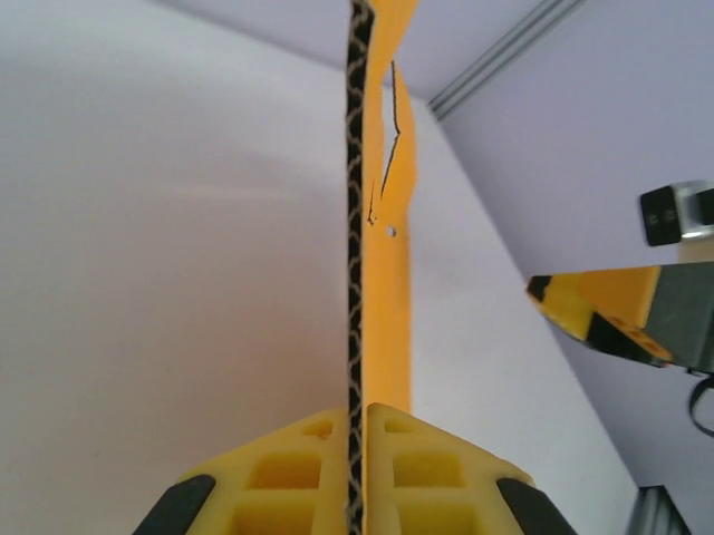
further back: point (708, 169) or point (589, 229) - point (589, 229)
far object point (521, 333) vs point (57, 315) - point (521, 333)
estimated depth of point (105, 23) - 35.4 cm
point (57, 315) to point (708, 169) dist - 73.5 cm
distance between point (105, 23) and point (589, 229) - 66.1 cm
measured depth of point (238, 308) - 31.4 cm
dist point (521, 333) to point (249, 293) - 42.6 cm
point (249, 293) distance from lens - 32.6 cm
